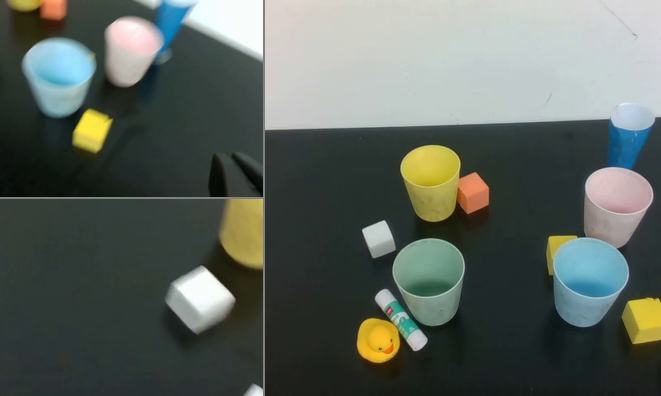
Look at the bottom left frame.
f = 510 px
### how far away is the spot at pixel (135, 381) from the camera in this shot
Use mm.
Around 376mm.

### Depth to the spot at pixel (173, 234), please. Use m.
Around 0.477m.

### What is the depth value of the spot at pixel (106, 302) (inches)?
Around 16.4in.

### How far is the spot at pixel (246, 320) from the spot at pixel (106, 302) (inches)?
Around 4.5in.

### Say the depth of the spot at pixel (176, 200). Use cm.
Around 50.9cm.

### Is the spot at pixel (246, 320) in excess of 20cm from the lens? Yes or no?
Yes.

